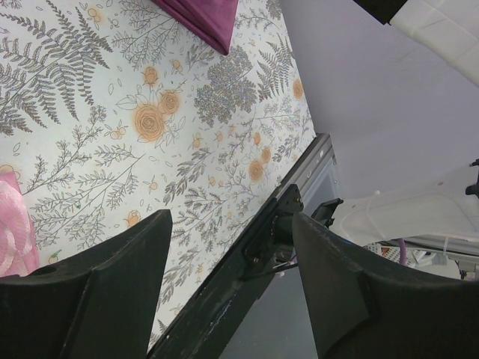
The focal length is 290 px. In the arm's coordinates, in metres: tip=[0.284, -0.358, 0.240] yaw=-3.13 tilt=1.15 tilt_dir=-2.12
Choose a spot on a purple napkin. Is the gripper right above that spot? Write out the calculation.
Purple napkin: pixel (206, 18)
Spot straight below the gripper: (66, 200)
Gap right in the image ~ 0.157 m
Gap up in the image ~ 0.236 m
Image right, in the arm's axes = (cos(yaw), sin(yaw)) = (cos(-3.13), sin(-3.13)) = (-1.000, -0.012)
Image up, in the arm's axes = (-sin(yaw), cos(yaw)) = (0.012, -1.000)
Move = gap right * image right + gap up * image up = 0.157 * (-1.000, -0.012) + 0.236 * (0.012, -1.000) = (-0.154, -0.238) m
New position = tip + move = (0.284, -0.358) + (-0.154, -0.238) = (0.130, -0.596) m
Distance to move = sqrt((-0.154)**2 + (-0.238)**2) = 0.283 m
Lined up (within 0.02 m)? 0.283 >= 0.02, so no
